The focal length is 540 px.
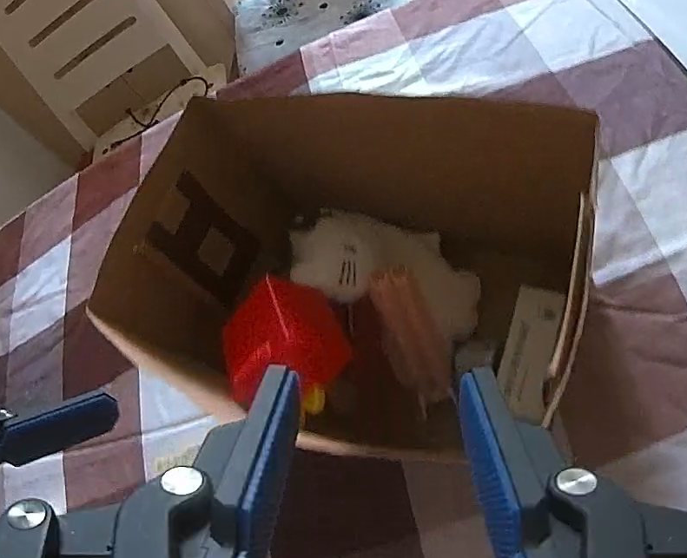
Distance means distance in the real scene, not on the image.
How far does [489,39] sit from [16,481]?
0.65m

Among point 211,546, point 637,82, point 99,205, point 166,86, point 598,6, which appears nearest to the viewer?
point 211,546

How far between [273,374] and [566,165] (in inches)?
6.98

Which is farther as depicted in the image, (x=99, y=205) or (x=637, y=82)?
(x=99, y=205)

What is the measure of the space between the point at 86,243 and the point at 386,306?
41.0cm

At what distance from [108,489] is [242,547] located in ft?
1.34

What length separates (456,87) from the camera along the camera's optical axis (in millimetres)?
440

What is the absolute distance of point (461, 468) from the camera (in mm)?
317

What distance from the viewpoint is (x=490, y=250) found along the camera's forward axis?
342mm

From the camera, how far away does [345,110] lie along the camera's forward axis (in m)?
0.26

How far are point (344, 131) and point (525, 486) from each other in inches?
8.90

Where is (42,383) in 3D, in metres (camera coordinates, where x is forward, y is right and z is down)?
(0.491, -0.317, 0.114)

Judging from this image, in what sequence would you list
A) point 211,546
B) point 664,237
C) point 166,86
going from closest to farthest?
point 211,546
point 664,237
point 166,86

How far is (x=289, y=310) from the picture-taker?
0.845ft

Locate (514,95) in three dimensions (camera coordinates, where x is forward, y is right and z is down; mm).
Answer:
(414, 143, -154)

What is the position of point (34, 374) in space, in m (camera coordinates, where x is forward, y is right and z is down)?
(0.501, -0.333, 0.108)

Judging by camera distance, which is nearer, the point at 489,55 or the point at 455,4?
the point at 489,55

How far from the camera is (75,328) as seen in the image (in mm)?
500

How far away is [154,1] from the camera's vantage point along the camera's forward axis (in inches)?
39.84

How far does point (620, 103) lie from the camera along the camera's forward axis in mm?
371

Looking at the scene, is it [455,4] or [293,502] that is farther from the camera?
[455,4]

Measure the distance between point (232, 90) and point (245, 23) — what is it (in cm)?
71.3

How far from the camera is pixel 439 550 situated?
301mm
